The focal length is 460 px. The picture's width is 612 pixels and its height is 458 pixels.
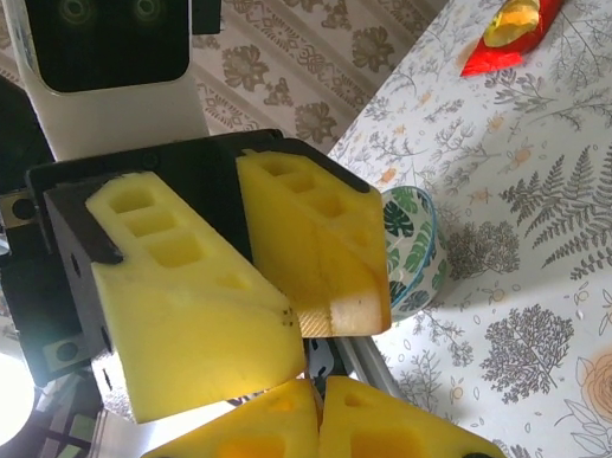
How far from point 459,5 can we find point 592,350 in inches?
19.22

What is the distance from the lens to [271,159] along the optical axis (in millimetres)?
134

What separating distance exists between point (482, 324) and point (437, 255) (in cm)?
5.6

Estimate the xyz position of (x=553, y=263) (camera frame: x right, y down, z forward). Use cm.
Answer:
(16.1, 2.2, 29.7)

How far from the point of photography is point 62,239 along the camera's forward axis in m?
0.10

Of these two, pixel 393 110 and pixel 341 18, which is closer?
pixel 393 110

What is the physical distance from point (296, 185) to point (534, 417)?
22.1 centimetres

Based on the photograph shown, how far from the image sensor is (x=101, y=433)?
33.09 inches

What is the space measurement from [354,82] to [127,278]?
0.69m

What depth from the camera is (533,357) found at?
275 millimetres

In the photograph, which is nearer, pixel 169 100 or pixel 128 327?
pixel 128 327

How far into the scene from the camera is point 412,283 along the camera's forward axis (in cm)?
31.1

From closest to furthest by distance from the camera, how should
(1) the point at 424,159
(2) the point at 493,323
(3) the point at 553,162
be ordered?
(2) the point at 493,323, (3) the point at 553,162, (1) the point at 424,159

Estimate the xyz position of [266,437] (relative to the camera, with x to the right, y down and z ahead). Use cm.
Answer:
(-0.6, 3.2, 7.2)

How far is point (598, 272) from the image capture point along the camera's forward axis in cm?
26.9

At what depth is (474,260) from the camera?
352mm

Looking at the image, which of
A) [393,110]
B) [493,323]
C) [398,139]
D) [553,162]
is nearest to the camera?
[493,323]

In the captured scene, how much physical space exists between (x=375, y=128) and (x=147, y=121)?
48.3 centimetres

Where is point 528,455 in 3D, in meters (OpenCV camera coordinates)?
(0.122, 0.124, 0.249)

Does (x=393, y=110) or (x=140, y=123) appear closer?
(x=140, y=123)

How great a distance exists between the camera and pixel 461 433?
6.8cm

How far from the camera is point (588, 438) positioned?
23.1 centimetres

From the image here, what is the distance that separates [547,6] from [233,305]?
1.511ft
